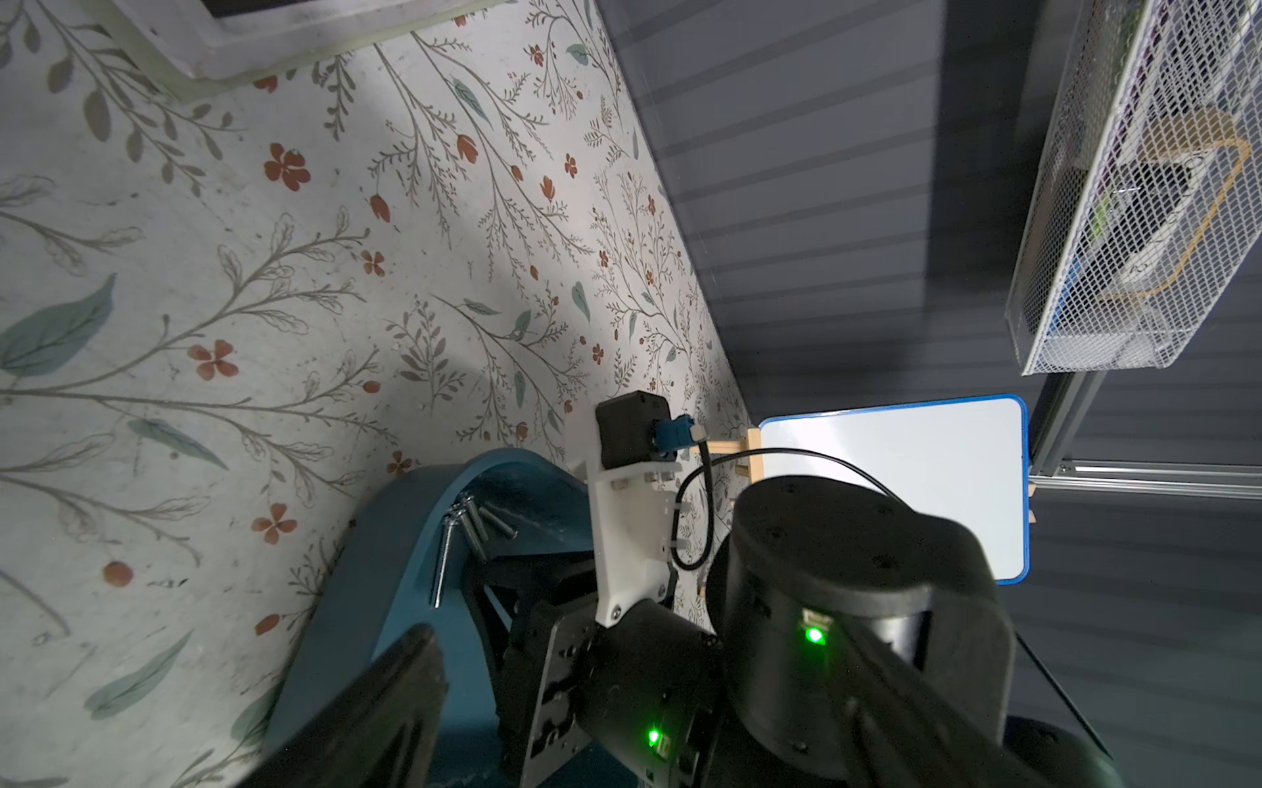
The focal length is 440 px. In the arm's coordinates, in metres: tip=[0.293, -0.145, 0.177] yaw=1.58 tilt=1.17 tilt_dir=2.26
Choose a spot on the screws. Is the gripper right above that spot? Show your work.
Screws: pixel (465, 521)
Where the gripper would land: (270, 566)
Error right in the picture ≈ 0.088 m
Error up in the picture ≈ 0.007 m
Picture right, in the arm's axes = (cos(yaw), sin(yaw)) = (cos(1.58), sin(1.58)) = (-0.009, 1.000)
Picture up, in the arm's axes = (-sin(yaw), cos(yaw)) = (-1.000, -0.009)
Move = error right × picture right + error up × picture up = 0.088 × (-0.009, 1.000) + 0.007 × (-1.000, -0.009) = (-0.008, 0.088) m
Goal = tip + move = (0.293, -0.145) + (-0.008, 0.088) = (0.285, -0.057) m
Length of the move = √((-0.008)² + 0.088²) = 0.088 m
Lined up (within 0.02 m)? 0.088 ≥ 0.02, so no
